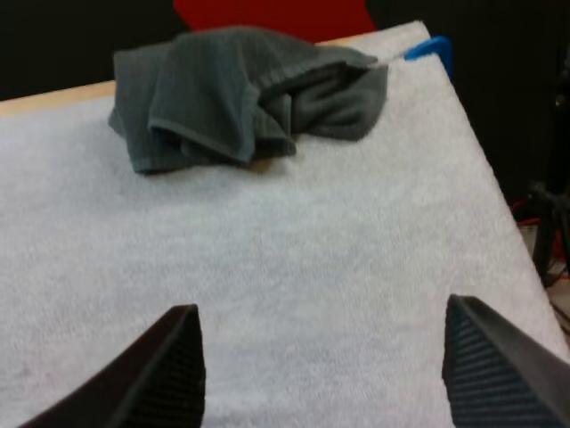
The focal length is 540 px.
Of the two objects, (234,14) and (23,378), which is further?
(234,14)

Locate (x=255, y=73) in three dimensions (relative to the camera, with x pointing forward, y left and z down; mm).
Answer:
(510, 34, -139)

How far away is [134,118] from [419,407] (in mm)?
386

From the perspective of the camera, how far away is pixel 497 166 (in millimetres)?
981

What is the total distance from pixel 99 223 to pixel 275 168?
0.175 m

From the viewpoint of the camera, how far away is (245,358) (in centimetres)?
38.1

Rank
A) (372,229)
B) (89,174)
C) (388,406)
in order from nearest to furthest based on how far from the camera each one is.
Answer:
(388,406) < (372,229) < (89,174)

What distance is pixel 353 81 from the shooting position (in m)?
0.567

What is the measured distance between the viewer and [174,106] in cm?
50.1

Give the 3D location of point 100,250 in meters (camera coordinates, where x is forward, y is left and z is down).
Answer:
(0.490, 0.172, 0.025)

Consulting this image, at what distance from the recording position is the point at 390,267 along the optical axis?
1.350 feet

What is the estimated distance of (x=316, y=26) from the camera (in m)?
0.793

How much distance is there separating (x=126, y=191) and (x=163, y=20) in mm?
447

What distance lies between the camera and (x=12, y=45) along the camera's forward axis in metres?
0.910

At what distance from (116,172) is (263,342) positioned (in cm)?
27.9

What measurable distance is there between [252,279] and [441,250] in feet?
0.485

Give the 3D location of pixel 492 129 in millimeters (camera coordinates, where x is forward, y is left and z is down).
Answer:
(922, -340, -156)

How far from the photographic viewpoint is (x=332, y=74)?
0.546 m

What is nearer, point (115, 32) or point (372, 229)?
point (372, 229)

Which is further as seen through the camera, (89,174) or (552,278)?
(552,278)

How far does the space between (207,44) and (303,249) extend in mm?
216

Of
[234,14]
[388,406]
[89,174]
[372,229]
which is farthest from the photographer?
[234,14]

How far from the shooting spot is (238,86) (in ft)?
1.636
